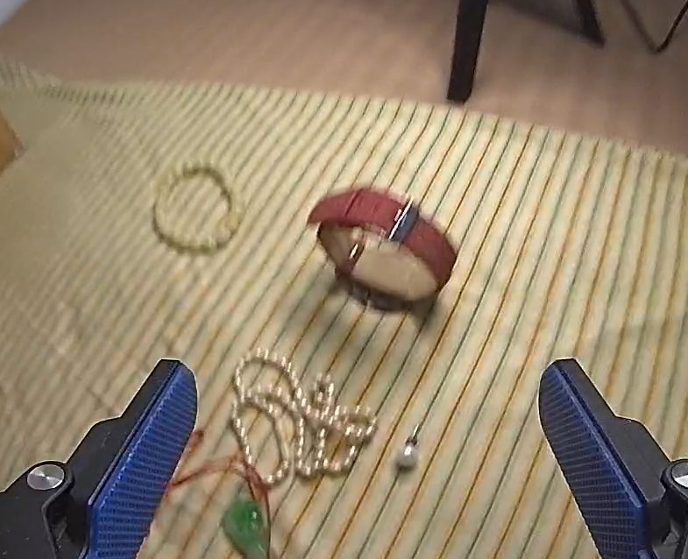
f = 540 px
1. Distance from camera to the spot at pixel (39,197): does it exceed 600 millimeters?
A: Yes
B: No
B
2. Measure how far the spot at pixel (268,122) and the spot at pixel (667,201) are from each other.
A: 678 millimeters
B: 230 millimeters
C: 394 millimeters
B
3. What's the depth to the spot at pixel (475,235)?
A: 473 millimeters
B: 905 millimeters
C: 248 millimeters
C
